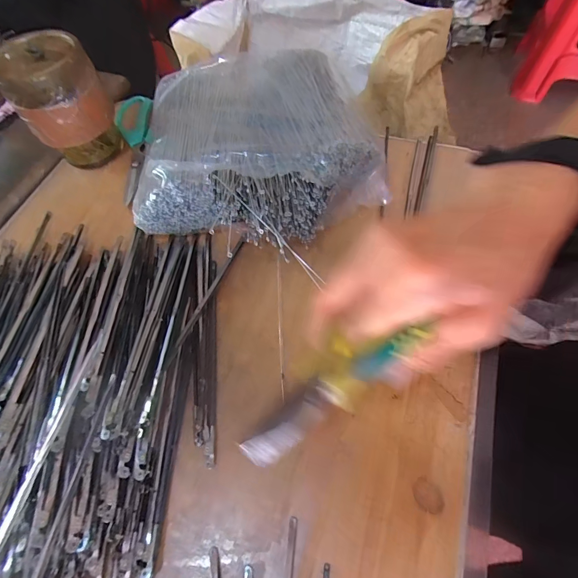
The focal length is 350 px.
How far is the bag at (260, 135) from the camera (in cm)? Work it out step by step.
Endpoints: (133, 197), (388, 197)
True span ≈ 25.5 cm
Apparent span = 388 - 133 = 255 px
Depth = focal length × true span / apparent span = 350 × 25.5 / 255 = 35.0 cm
